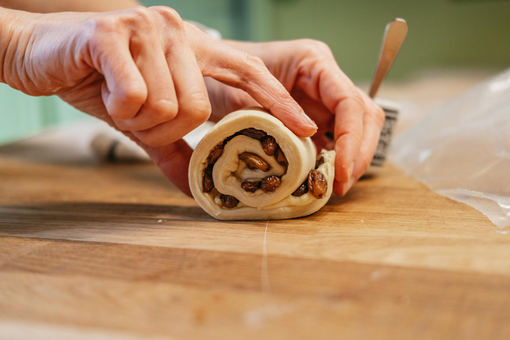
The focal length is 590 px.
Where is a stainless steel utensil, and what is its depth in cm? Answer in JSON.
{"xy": [388, 52], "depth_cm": 34.0}
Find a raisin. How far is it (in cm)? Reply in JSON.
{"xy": [254, 161], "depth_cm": 27.6}
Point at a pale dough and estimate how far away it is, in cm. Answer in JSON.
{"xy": [240, 172], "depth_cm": 28.5}
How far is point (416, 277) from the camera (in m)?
0.220
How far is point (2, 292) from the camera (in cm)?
22.2
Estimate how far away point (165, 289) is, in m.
0.219
